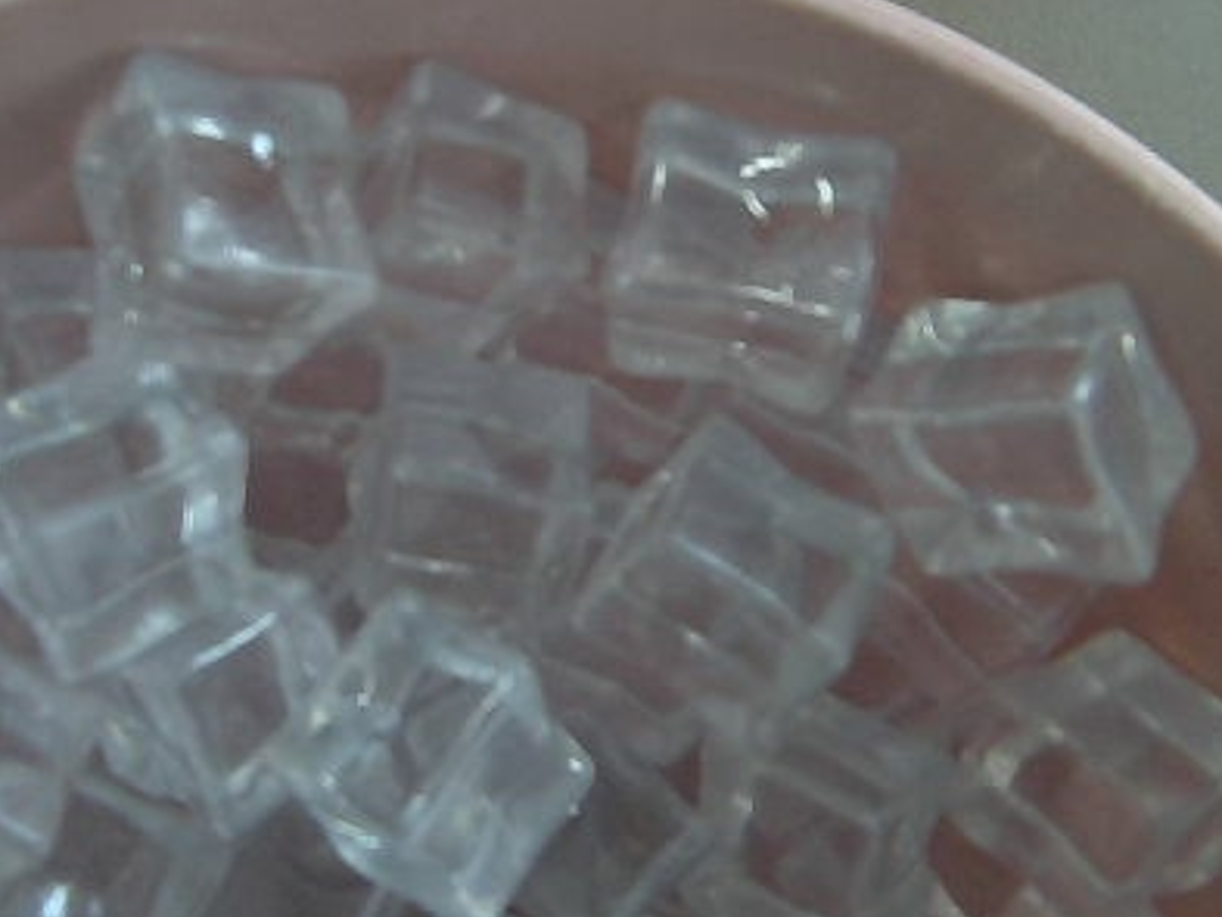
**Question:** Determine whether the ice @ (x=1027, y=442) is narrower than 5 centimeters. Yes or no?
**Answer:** yes

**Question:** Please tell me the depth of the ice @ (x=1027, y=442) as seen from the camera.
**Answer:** roughly 13.8 centimeters

